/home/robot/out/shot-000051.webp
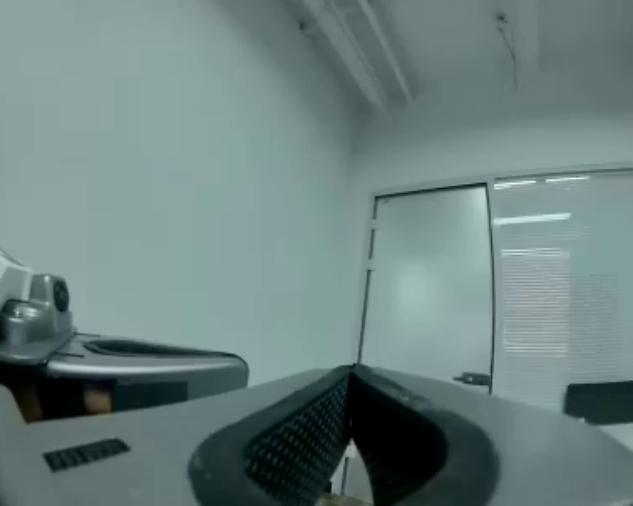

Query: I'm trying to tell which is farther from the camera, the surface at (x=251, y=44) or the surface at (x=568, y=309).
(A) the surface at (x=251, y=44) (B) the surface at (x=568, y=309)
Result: A
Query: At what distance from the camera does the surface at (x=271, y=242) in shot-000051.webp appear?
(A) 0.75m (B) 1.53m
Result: B
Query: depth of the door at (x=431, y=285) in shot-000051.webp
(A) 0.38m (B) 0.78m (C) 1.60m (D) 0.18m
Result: C
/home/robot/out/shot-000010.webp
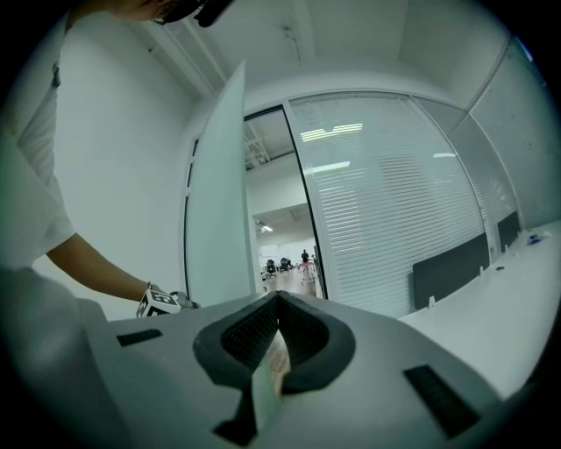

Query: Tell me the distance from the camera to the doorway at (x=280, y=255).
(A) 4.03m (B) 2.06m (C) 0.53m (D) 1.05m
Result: A
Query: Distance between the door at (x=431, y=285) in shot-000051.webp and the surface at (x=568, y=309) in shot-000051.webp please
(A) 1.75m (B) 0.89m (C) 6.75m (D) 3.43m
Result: B
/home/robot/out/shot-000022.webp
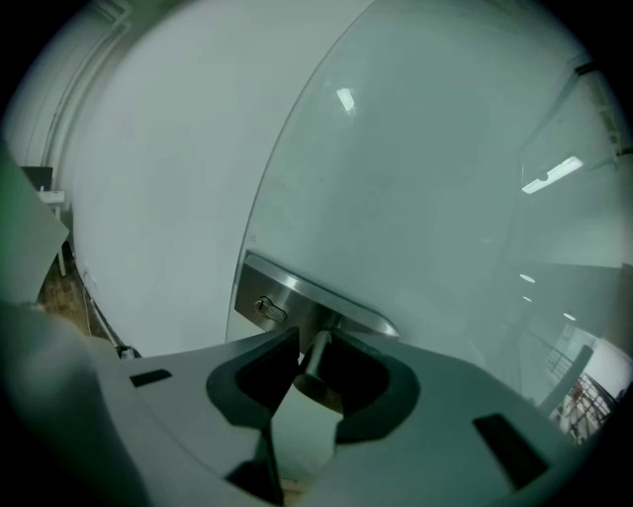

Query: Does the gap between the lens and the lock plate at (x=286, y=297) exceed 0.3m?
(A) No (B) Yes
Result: A
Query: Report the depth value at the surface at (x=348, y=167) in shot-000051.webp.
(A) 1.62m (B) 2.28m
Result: B
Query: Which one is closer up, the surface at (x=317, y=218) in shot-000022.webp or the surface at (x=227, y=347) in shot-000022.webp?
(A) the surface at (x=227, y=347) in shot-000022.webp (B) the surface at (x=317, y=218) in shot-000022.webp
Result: A
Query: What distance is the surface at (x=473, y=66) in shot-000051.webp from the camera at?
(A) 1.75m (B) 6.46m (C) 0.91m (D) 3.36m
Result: A
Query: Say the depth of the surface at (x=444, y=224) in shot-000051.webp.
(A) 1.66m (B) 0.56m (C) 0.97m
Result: A
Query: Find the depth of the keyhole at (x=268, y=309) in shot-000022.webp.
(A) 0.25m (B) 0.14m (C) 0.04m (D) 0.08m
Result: B
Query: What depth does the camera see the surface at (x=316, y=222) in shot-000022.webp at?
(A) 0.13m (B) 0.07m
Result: A
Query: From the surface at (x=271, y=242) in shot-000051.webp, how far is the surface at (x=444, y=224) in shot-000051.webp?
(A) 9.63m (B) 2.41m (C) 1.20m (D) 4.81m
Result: C
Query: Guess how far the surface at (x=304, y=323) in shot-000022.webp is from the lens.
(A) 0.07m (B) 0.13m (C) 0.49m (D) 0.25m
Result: B
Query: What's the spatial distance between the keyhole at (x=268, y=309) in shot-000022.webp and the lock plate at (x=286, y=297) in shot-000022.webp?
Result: 0.02m
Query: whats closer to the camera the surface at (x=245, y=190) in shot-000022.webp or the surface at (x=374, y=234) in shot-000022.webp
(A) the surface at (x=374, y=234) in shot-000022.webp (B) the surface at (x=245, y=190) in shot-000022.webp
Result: A
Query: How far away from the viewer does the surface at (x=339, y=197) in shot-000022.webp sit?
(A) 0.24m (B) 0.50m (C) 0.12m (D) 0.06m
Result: C
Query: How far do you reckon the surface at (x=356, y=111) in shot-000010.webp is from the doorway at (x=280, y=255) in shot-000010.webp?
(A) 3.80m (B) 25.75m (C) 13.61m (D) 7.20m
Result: A
